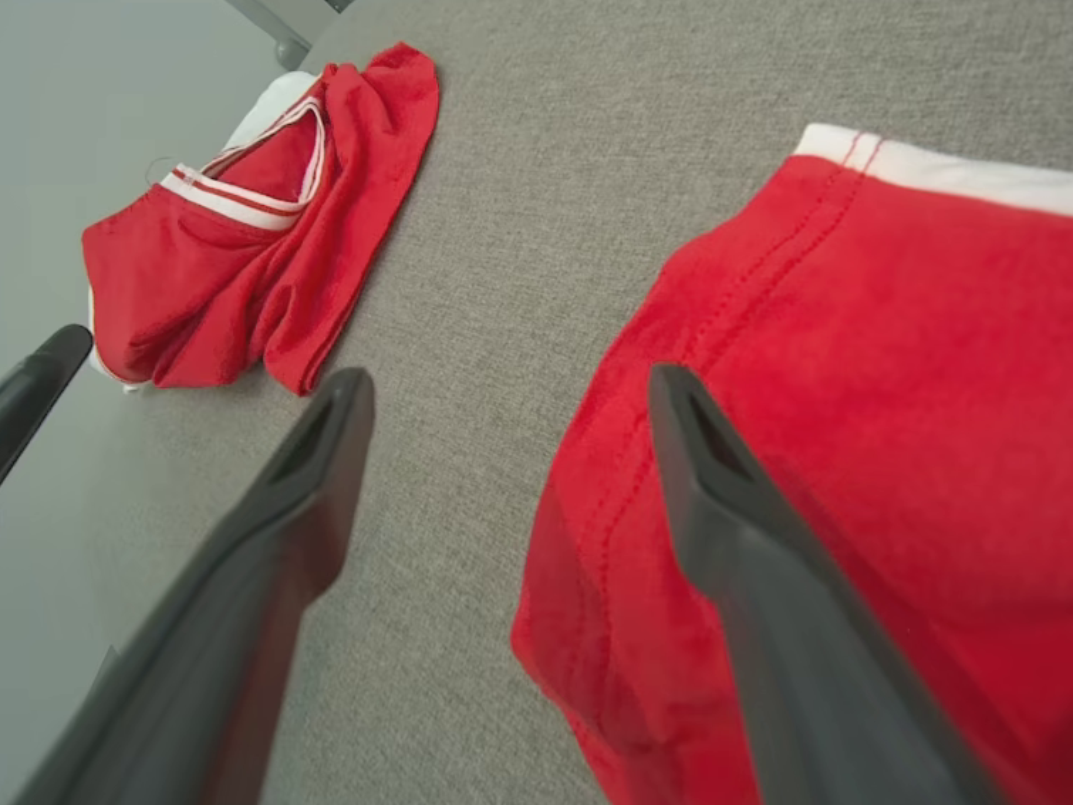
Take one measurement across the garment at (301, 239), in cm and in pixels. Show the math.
Actual size ≈ 17.5 cm
Edges: (106, 369), (420, 161)
Apparent size = √((420 - 106)² + (369 - 161)²) = 377 px
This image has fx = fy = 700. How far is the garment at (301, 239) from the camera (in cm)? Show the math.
Depth = focal length × actual size / apparent size = 700 × 17.5 / 377 = 32.5 cm
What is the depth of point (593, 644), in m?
0.160
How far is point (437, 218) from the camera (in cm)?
28.0
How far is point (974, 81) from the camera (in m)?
0.162
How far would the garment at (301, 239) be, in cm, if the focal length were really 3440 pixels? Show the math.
Depth = focal length × actual size / apparent size = 3440 × 17.5 / 377 = 159.7 cm
